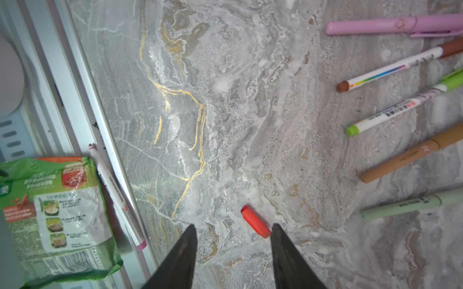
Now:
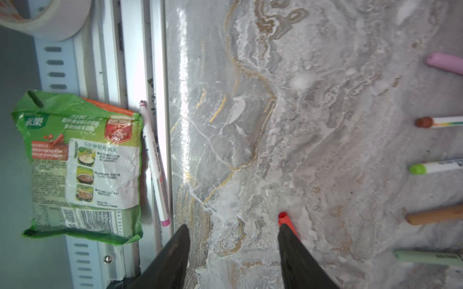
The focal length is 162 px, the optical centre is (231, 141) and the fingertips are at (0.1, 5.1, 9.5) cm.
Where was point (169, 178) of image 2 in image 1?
[135, 205]
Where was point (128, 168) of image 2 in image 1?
[92, 207]
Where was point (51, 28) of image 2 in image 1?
out of view
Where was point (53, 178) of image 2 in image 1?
[28, 235]
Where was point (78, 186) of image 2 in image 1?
[52, 236]
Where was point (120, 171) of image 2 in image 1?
[84, 211]
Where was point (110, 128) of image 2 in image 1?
[66, 177]
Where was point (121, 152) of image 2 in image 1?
[81, 195]
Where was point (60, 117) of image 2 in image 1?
[22, 180]
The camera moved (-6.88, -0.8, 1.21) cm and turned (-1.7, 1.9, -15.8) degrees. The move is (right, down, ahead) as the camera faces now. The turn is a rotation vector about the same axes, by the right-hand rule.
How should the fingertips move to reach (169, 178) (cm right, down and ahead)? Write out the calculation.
Match in image 1: (135, 205)
Lens distortion: small
Without the rotation = (135, 205) rotated by (1.7, -1.9, 15.8) degrees = (115, 171)
Parallax in x = 115 - 169 = -54 px
Pixels from centre = 115 - 231 = -116 px
Depth = (focal length × move right - pixels from centre × move ahead) / parallax = (162 × (-6.88) - (-116) × 1.21) / (-54) = (-1114.56 - (-140.36)) / (-54) = -974.2 / (-54) = 18.0 cm
Right of the camera ≈ -6.9 cm
Down from the camera ≈ 3.8 cm
Offset = (right, down, depth) - fingertips = (-6.9, 3.8, 18.0) - (0.1, 5.1, 9.5) = (-7.0, -1.3, 8.5) cm
Would closing now pinch that exact spot? no
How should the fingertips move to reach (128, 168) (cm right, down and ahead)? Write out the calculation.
Match in image 1: (92, 207)
Lens distortion: small
Without the rotation = (92, 207) rotated by (1.7, -1.9, 15.8) degrees = (71, 162)
Parallax in x = 71 - 128 = -57 px
Pixels from centre = 71 - 231 = -160 px
Depth = (focal length × move right - pixels from centre × move ahead) / parallax = (162 × (-6.88) - (-160) × 1.21) / (-57) = (-1114.56 - (-193.6)) / (-57) = -920.96 / (-57) = 16.2 cm
Right of the camera ≈ -10.3 cm
Down from the camera ≈ 2.5 cm
Offset = (right, down, depth) - fingertips = (-10.3, 2.5, 16.2) - (0.1, 5.1, 9.5) = (-10.4, -2.6, 6.7) cm
Would closing now pinch that exact spot? no
